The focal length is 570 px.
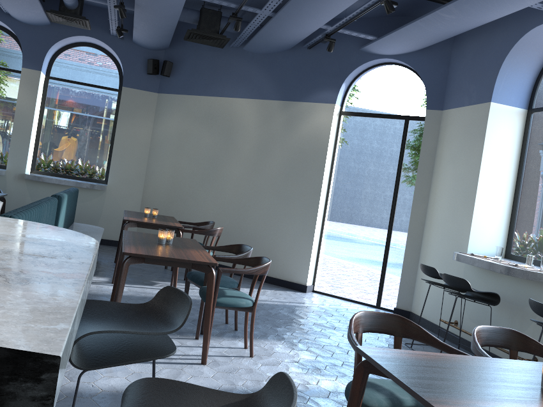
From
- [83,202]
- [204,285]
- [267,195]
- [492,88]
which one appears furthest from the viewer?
[83,202]

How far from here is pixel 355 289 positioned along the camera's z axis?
7844mm

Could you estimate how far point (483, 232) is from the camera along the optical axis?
631cm

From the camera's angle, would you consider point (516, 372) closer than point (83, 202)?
Yes

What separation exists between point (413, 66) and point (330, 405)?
16.3 feet

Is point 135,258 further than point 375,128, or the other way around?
point 375,128

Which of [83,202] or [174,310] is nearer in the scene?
[174,310]

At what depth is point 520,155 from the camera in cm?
636

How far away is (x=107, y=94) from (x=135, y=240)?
5.80 metres

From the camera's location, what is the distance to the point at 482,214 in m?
6.30

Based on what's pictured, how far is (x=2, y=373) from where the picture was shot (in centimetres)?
86

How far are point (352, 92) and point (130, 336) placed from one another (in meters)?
6.62

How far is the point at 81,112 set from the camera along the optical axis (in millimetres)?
9766

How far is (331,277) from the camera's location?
8029mm

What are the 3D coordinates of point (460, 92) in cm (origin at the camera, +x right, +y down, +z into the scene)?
(228, -134, 684)

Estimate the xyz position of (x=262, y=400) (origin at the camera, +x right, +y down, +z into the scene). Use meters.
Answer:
(-0.02, 0.46, 1.33)

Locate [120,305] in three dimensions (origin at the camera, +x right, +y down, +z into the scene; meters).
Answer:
(-0.55, 0.37, 2.06)

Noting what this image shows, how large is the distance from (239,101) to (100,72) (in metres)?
2.80

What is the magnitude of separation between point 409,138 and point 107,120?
5293 millimetres

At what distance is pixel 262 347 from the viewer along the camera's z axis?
4924 millimetres

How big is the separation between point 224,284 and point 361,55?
13.7 feet

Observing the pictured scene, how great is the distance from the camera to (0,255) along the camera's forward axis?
1365mm

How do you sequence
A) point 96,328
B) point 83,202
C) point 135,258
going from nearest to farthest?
1. point 96,328
2. point 135,258
3. point 83,202
